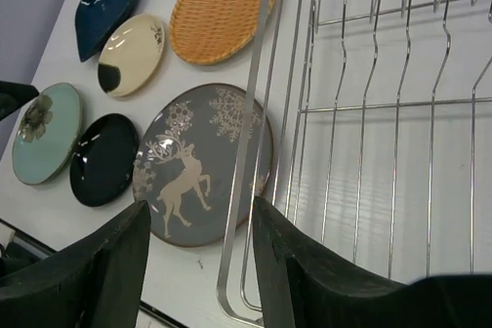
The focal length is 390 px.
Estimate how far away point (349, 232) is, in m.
0.38
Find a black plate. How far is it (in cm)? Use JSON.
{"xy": [101, 169], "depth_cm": 60.4}
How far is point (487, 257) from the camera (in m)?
0.31
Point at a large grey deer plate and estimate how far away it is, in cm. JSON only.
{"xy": [187, 147], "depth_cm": 51.7}
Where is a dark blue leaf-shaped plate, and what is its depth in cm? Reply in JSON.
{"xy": [107, 4], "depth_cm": 72.3}
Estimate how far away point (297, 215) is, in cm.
41.3
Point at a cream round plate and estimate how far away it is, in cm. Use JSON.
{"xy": [131, 55], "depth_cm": 65.3}
